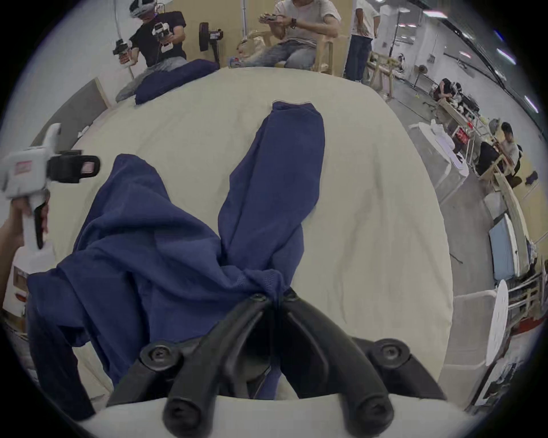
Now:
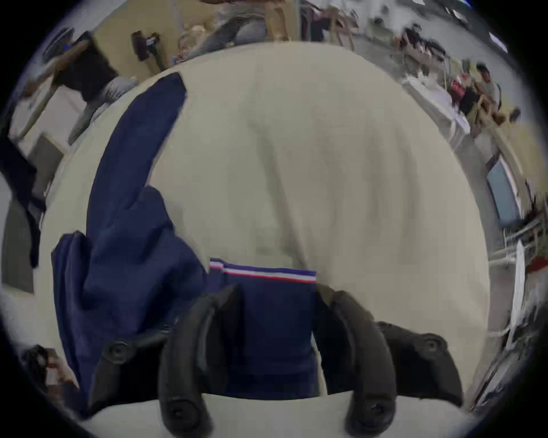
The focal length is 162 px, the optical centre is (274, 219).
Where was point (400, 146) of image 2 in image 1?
[368, 159]
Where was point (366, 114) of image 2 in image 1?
[353, 139]
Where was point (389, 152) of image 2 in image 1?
[358, 160]
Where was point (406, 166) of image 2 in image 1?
[368, 168]
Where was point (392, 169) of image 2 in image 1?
[356, 167]
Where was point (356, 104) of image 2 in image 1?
[349, 133]
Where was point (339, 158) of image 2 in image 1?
[325, 156]
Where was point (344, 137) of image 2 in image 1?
[332, 148]
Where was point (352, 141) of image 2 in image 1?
[336, 150]
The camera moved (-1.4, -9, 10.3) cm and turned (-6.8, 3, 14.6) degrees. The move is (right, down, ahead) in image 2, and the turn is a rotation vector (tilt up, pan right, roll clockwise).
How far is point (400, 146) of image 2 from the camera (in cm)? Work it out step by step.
In image 1: (368, 159)
Lens distortion: too large to triangulate
Estimated depth ≈ 12.0 cm
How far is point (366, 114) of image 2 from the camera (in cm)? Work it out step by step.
In image 1: (353, 139)
Lens distortion: too large to triangulate
Estimated depth ≈ 13.5 cm
